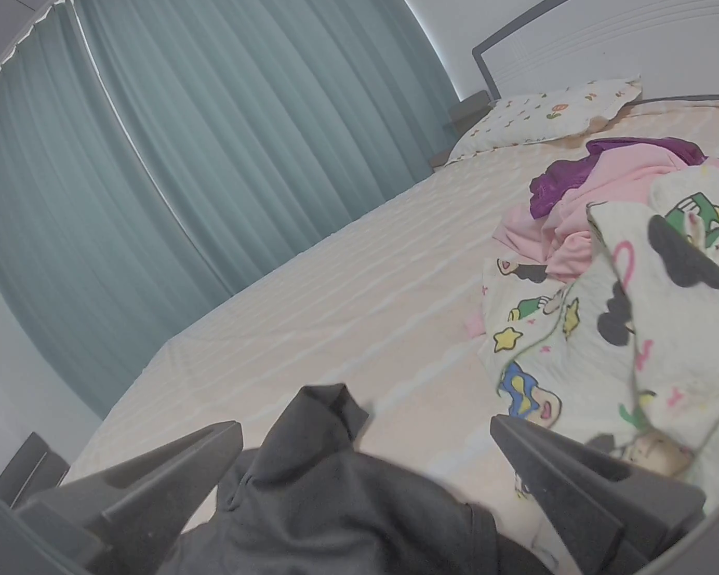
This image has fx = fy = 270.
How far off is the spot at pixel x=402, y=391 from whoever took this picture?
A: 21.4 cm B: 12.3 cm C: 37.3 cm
A
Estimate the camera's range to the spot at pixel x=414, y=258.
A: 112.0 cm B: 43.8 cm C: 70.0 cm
B
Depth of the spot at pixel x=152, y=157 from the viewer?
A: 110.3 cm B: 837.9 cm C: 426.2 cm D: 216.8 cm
A
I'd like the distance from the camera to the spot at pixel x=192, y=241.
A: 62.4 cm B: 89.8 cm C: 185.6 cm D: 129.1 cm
D
